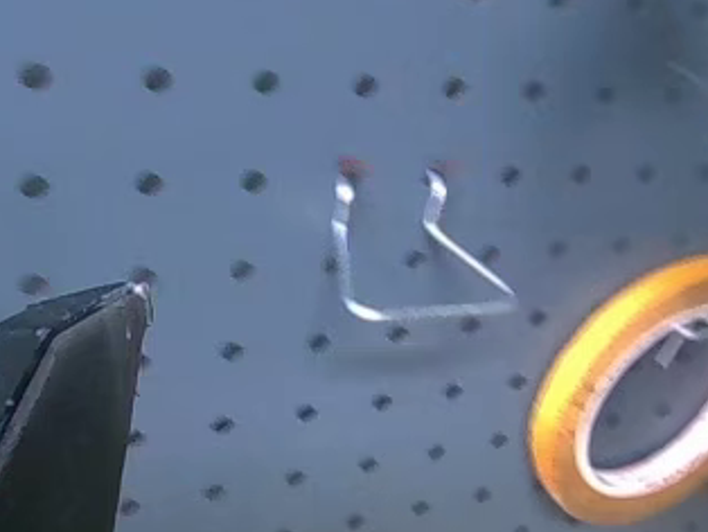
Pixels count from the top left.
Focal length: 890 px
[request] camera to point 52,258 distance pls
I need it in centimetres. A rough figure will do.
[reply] 20 cm
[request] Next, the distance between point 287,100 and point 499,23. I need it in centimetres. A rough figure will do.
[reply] 6 cm
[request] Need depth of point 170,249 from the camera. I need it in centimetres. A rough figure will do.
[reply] 21 cm
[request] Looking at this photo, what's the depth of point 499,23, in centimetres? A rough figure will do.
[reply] 22 cm
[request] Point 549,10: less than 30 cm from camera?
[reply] yes
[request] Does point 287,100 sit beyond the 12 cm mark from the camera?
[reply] yes
